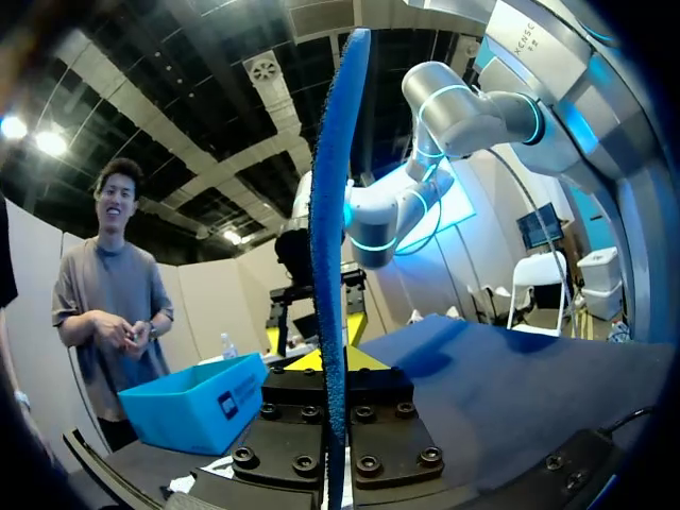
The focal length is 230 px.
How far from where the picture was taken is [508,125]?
0.269 meters

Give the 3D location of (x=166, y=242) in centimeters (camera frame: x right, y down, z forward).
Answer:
(-440.6, -44.8, 451.9)

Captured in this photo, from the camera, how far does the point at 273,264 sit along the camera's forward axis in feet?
8.291

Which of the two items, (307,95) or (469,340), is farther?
(307,95)

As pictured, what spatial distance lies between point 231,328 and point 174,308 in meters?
0.716

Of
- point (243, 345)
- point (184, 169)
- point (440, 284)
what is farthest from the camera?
point (184, 169)

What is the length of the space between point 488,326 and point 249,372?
651 millimetres

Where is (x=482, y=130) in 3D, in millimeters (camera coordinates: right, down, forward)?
(238, -214, 267)

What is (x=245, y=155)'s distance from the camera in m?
4.040

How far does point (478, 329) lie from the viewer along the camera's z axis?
49.7 cm

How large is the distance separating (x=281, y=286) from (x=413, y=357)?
6.961 feet

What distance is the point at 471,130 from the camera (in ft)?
0.881

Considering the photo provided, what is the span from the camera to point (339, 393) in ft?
0.220

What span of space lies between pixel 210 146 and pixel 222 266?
106.02 inches

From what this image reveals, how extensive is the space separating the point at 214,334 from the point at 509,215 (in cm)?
360.8

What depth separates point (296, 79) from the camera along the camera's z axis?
2.867 m

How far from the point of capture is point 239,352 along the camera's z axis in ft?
7.515

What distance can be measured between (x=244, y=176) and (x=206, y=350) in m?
4.017

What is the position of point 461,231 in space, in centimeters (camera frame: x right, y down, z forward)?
(125.9, -29.8, 204.0)

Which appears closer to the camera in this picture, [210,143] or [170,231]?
[210,143]

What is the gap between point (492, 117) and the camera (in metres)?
0.254

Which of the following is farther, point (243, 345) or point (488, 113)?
point (243, 345)

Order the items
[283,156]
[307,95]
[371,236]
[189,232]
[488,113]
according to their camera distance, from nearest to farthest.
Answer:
1. [488,113]
2. [371,236]
3. [307,95]
4. [283,156]
5. [189,232]
